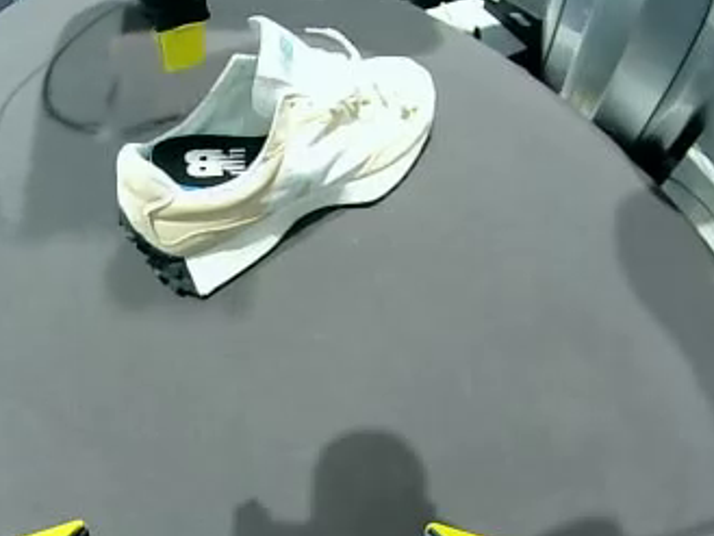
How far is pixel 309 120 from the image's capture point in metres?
0.292

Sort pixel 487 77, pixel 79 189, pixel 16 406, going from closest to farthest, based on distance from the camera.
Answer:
1. pixel 16 406
2. pixel 79 189
3. pixel 487 77

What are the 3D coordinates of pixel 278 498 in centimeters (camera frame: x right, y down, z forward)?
(-4.7, 14.5, 26.1)

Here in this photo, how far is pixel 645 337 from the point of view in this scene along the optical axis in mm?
334

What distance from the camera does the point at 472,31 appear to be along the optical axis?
899mm

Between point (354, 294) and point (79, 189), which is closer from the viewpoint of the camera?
point (354, 294)

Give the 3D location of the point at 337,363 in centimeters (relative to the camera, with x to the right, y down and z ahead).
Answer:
(-1.3, 6.5, 30.9)

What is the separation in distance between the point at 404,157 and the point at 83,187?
0.294 metres

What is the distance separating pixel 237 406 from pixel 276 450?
1.58 inches

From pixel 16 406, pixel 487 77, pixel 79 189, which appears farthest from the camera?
pixel 487 77

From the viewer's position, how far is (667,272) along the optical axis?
0.369 m

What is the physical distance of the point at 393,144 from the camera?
0.353m

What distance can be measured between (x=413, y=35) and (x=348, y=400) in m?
0.437

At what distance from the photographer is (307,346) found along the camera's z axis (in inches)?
12.34

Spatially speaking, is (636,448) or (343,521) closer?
(343,521)

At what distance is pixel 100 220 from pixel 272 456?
0.839 ft

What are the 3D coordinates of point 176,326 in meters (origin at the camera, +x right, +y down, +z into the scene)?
(-0.131, 0.040, 0.315)

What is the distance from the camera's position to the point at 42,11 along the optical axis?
601 mm

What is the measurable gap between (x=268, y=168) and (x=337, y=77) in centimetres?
8.6

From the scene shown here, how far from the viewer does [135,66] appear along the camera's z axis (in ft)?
1.562

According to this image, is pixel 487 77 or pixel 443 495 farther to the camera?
pixel 487 77

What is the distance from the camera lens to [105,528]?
0.239 meters

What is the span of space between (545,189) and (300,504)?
0.337 m
